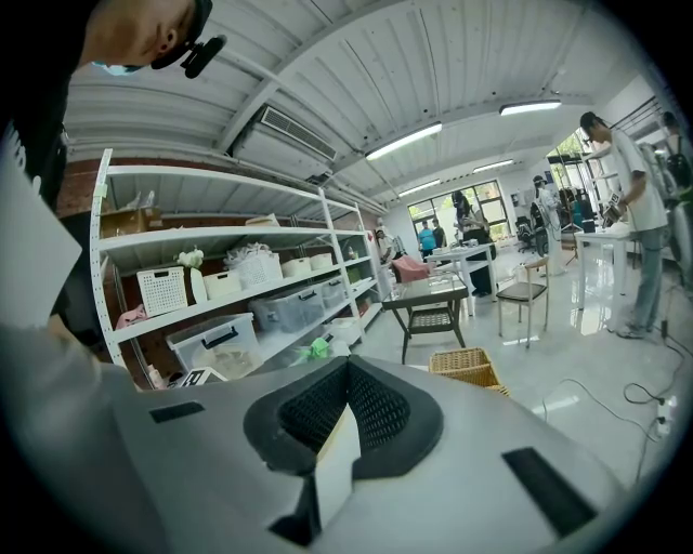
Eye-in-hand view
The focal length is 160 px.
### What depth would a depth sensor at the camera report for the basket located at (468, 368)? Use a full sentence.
From where the picture was taken, the basket located at (468, 368) is about 0.26 m away.

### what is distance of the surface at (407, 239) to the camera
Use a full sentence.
The camera sees the surface at (407, 239) at a depth of 5.19 m.

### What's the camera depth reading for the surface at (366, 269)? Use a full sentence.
In this image, the depth of the surface at (366, 269) is roughly 2.81 m.

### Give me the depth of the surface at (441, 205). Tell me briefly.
The camera depth at the surface at (441, 205) is 4.70 m.

